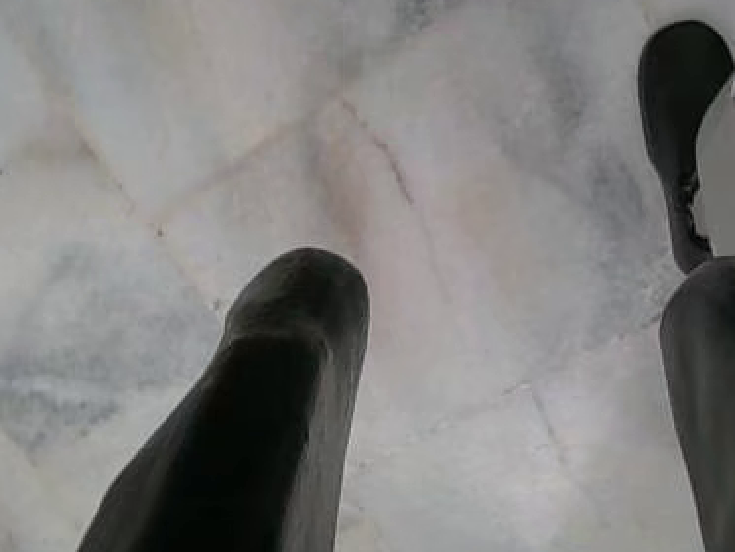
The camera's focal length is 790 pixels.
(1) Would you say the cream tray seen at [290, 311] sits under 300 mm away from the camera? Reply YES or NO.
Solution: I don't see the cream tray anywhere in the frame.
(2) Please tell me whether the point at [46, 215] or the point at [659, 42] is farther from the camera.
Solution: Given the point at [46, 215] and the point at [659, 42], the farther one from the lens is the point at [46, 215].
(3) Find the depth of the floor seen at [180, 77]. No need to be exact.
Solution: The distance between the lens and the floor seen at [180, 77] is 635 mm.
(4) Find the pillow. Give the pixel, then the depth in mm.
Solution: I can't see the pillow here.
(5) Can you tell how far the point at [237, 56] is from the camera? No need to be exact.
Solution: In this image, the depth of the point at [237, 56] is roughly 620 mm.
